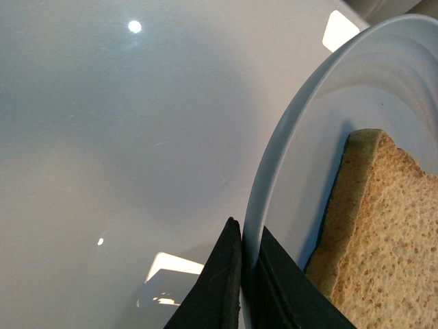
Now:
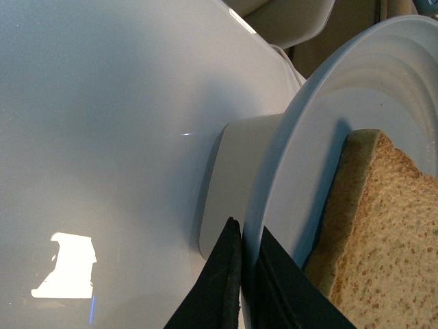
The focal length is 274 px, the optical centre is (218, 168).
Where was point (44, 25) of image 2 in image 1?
hidden
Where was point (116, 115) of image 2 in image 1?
hidden
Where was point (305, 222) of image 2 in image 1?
moved
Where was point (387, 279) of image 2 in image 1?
moved
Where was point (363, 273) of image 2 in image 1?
moved
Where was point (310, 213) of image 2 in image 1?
moved
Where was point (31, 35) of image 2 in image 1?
hidden
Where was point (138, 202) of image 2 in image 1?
hidden
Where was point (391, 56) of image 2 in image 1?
moved
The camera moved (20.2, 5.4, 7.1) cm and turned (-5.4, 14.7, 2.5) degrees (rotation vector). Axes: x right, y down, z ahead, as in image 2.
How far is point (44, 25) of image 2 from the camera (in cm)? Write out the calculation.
Match in image 1: hidden, so can't triangulate
Depth by eye: about 31.7 cm
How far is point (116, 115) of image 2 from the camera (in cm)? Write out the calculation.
Match in image 1: hidden, so can't triangulate
Depth by eye: about 36.3 cm
